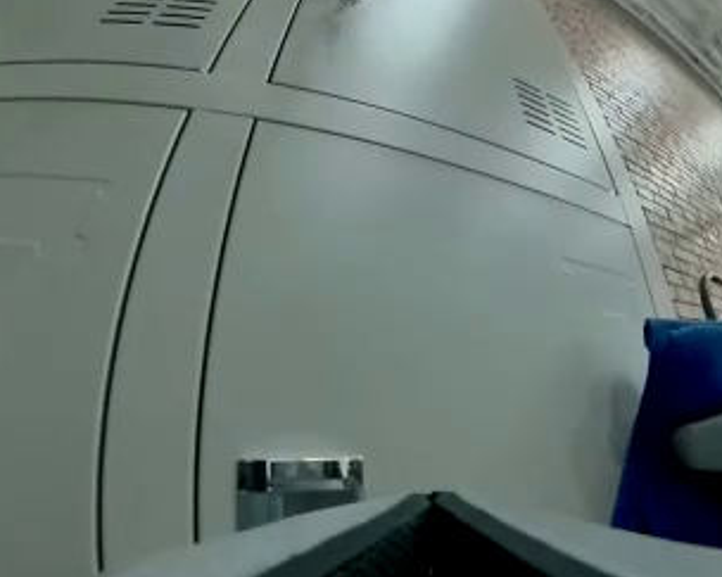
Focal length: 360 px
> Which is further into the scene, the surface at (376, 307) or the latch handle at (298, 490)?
The surface at (376, 307)
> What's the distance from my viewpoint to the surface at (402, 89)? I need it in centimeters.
About 21.0 centimeters
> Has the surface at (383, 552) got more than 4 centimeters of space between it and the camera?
Yes
